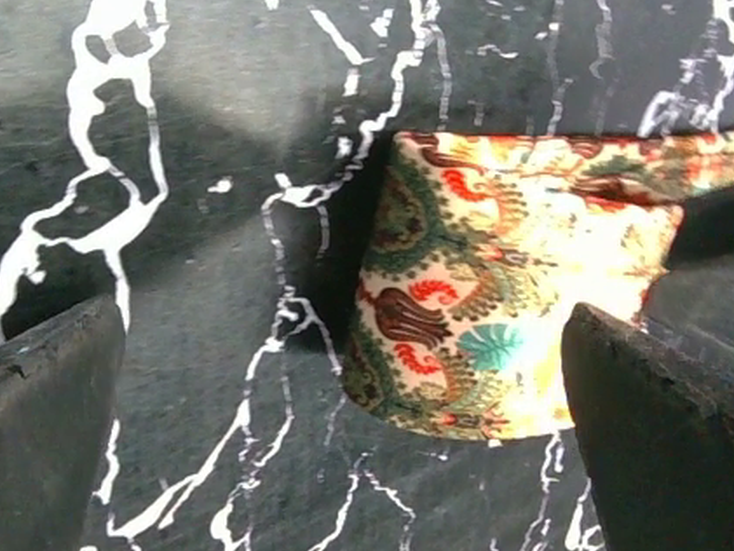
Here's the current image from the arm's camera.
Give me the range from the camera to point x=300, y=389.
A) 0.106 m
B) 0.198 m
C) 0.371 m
B) 0.198 m
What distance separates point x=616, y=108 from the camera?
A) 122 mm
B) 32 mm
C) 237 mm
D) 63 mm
C) 237 mm
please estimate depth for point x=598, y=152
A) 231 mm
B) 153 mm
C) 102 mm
A) 231 mm
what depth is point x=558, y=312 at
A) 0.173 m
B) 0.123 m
A) 0.173 m
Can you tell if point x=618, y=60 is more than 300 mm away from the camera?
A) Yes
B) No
B) No
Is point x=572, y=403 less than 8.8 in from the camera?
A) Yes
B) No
A) Yes
